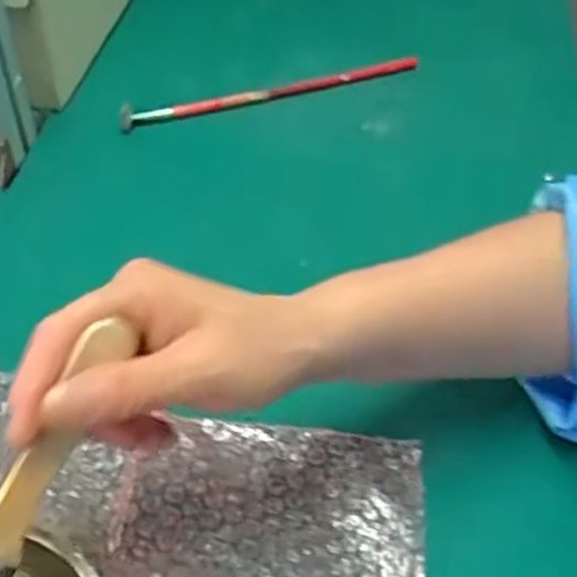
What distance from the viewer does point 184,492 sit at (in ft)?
1.192

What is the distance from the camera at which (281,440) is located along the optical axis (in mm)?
398

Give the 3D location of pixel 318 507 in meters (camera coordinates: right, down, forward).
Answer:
(0.015, 0.110, 0.372)

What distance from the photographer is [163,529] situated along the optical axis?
351mm

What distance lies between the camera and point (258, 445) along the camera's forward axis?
1.291 feet

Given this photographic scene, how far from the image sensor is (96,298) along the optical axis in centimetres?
27.2

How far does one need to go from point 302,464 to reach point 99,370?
0.525 feet

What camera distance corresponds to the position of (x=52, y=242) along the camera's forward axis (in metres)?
0.798

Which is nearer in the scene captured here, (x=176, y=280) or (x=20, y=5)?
(x=176, y=280)

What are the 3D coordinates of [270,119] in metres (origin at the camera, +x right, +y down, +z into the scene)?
(-0.015, -0.137, 0.614)

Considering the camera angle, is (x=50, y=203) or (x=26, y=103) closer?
(x=26, y=103)

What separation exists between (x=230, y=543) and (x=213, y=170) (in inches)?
16.21

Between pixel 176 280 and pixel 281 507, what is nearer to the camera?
pixel 176 280

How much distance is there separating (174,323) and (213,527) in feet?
0.401

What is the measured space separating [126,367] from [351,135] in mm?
390

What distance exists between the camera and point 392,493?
14.88 inches

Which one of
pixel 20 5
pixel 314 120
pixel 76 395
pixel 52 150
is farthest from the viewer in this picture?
pixel 52 150

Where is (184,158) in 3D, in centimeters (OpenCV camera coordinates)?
(-9.6, -11.9, 68.6)

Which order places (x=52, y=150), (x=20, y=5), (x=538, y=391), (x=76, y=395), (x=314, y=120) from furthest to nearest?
(x=52, y=150) → (x=314, y=120) → (x=20, y=5) → (x=538, y=391) → (x=76, y=395)

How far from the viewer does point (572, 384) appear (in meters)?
0.400

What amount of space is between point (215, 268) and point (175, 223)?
0.215 ft

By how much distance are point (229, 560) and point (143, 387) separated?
4.67 inches

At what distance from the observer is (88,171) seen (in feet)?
2.439
